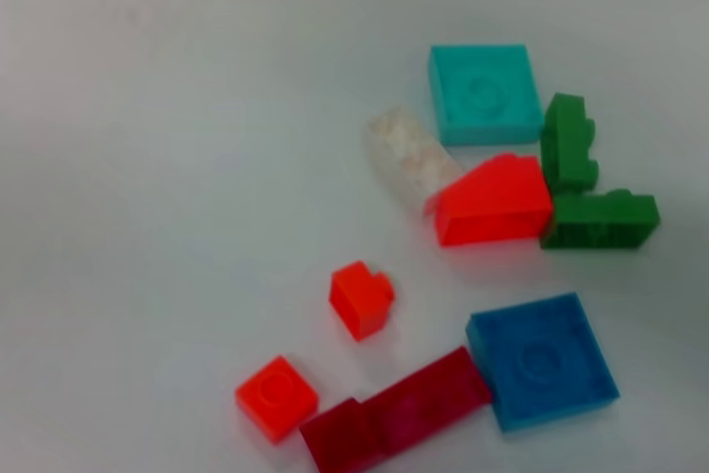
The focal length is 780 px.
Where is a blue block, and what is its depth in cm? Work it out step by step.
Position in the image: (536, 354)
Edge pixels: (526, 304), (557, 418)
Size in pixels = sqrt((557 - 526)**2 + (418 - 304)**2) = 118 px
Real size ~ 3.2 cm
Depth = focal length * real size / size in pixels = 780 * 3.2 / 118 = 21.2 cm
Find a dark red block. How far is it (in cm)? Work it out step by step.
Position in the image: (342, 441)
Edge pixels: (313, 455), (370, 428)
Size in pixels = sqrt((370 - 313)**2 + (455 - 428)**2) = 63 px
Real size ~ 1.5 cm
Depth = focal length * real size / size in pixels = 780 * 1.5 / 63 = 18.6 cm
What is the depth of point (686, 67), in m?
0.277
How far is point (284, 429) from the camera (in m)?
0.194
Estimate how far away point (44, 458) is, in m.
0.191
